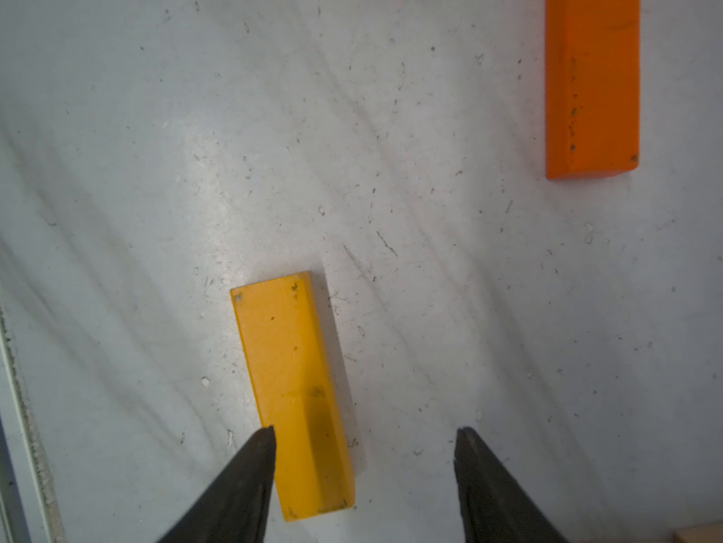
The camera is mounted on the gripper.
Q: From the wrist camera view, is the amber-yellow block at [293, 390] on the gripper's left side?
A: yes
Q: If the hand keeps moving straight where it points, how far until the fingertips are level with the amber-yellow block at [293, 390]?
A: Close to 2.4 centimetres.
